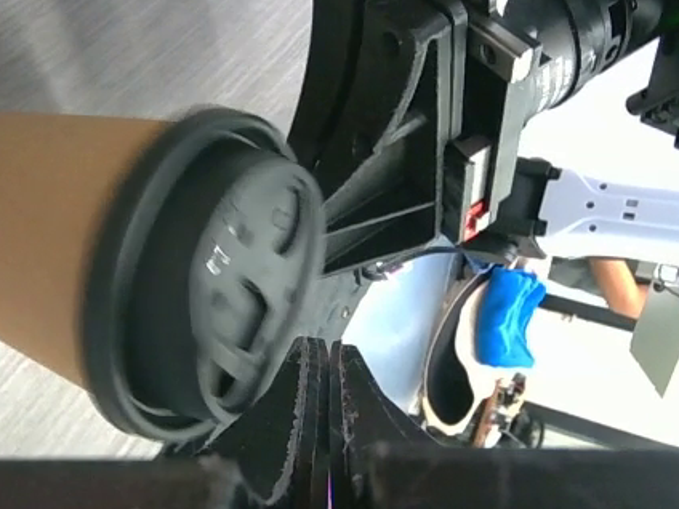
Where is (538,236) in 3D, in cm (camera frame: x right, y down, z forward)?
(16.2, -1.5, 51.1)

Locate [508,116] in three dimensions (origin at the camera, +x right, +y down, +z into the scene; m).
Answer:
(0.052, -0.043, 0.196)

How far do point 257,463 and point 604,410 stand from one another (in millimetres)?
4577

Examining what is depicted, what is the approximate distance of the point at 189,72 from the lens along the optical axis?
0.282 meters

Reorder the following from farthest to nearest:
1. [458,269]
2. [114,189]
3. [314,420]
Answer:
[458,269], [114,189], [314,420]

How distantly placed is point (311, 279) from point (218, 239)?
0.052 m

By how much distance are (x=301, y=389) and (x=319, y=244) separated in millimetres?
88

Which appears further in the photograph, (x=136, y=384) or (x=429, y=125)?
(x=429, y=125)

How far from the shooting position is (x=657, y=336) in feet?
3.862

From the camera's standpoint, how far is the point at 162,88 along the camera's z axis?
0.267 m

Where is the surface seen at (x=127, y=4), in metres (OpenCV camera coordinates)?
(-0.080, -0.094, 0.237)

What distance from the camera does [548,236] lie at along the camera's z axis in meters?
0.509

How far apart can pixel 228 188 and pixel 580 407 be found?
4484 millimetres

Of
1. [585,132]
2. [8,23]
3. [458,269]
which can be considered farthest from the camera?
[458,269]

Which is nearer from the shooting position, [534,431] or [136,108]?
[136,108]

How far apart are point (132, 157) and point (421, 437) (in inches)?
3.60

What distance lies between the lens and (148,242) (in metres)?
0.136

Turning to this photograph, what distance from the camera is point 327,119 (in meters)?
0.204

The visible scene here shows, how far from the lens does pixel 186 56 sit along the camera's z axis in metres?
0.277

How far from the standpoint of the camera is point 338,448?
80mm

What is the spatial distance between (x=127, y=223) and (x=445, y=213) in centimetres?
12.9

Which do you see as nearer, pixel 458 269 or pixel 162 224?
pixel 162 224

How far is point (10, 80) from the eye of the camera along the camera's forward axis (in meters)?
0.198
